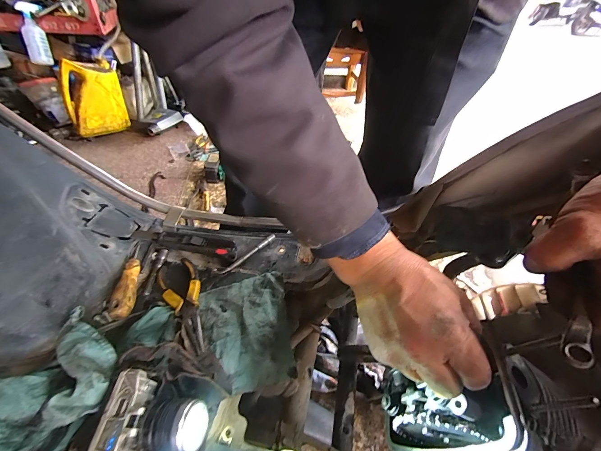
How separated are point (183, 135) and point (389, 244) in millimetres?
1465

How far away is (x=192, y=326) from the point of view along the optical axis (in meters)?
0.348

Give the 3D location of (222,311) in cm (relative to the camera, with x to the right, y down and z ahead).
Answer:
(-10.4, 11.6, 37.4)

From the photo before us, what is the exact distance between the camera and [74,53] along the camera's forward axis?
1.488 metres

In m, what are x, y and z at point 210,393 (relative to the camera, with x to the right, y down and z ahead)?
(-0.091, 0.171, 0.284)

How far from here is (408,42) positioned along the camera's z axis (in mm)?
350

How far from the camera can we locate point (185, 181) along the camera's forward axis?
112.9 centimetres

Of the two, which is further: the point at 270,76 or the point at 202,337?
the point at 202,337

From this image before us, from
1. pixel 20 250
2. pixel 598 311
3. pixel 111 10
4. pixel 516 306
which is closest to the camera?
pixel 598 311

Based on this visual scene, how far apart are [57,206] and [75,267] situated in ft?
0.412

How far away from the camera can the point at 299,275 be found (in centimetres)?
41.0

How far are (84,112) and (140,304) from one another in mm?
1334

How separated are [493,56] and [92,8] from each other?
5.334 ft

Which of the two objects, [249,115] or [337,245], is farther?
[337,245]

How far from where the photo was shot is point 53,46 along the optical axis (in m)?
1.379

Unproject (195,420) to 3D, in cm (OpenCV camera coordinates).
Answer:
(-9.7, 17.9, 25.8)

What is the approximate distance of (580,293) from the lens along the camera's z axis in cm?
18.7

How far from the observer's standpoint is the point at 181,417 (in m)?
0.245

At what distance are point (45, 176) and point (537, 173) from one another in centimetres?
67.1

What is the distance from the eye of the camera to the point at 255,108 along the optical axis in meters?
0.193

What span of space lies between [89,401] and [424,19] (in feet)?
1.769

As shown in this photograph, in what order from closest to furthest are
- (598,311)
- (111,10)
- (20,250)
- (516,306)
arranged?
(598,311) < (20,250) < (516,306) < (111,10)

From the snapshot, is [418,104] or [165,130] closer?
[418,104]
